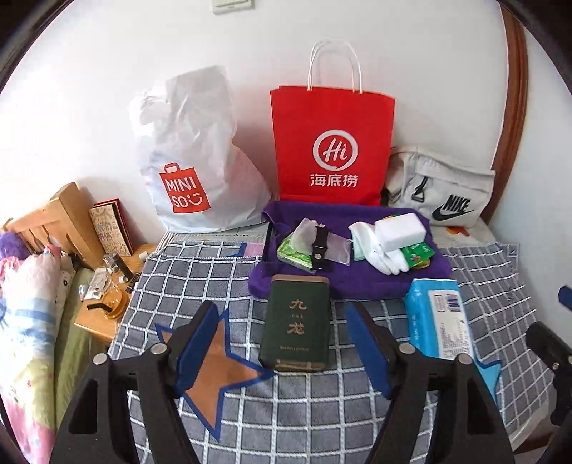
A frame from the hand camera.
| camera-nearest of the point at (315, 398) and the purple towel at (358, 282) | point at (315, 398) |
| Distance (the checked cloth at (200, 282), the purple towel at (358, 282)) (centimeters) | 27.2 |
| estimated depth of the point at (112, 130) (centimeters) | 42.0 |
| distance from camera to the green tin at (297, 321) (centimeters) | 25.2 |
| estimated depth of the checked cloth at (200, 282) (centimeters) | 37.1 |
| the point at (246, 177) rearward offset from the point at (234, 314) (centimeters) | 6.8 |
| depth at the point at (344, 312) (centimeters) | 32.1 |
